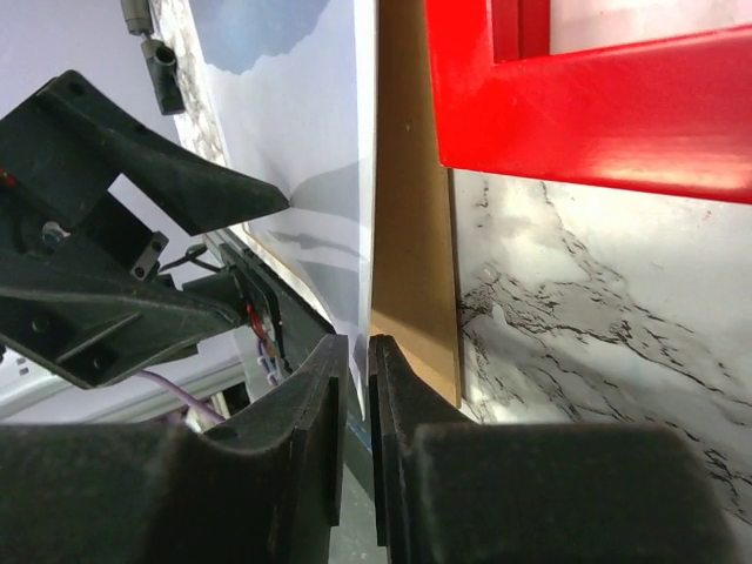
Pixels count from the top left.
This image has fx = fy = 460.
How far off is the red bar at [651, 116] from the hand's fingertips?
10.6cm
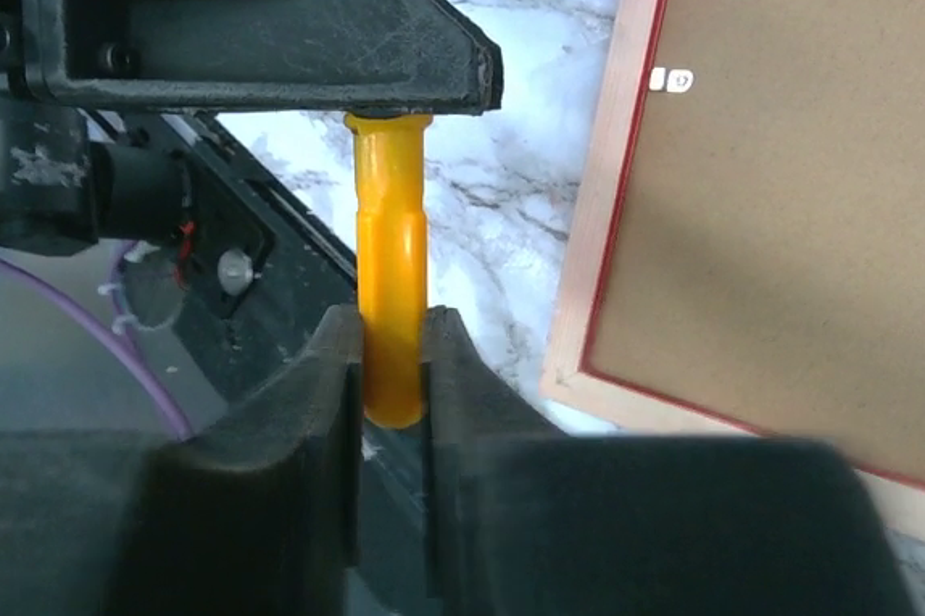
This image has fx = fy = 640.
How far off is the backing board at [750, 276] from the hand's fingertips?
15.2cm
